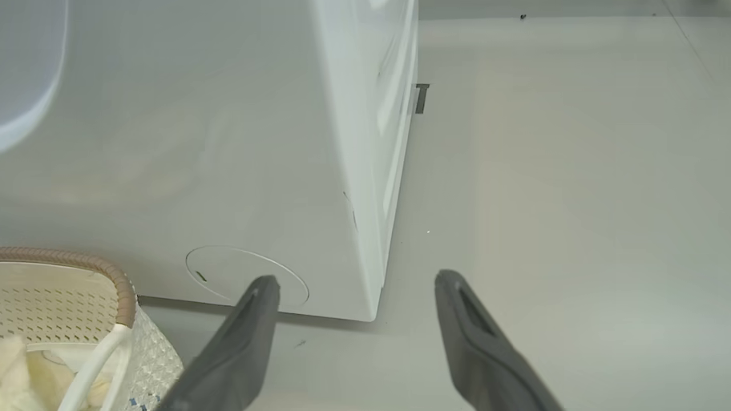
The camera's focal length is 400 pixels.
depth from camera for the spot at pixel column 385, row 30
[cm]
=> about 29.4 cm
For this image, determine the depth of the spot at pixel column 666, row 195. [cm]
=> about 45.7 cm
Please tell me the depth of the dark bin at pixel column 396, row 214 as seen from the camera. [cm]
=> I can't tell, because I don't see any dark bin.
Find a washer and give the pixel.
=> column 207, row 106
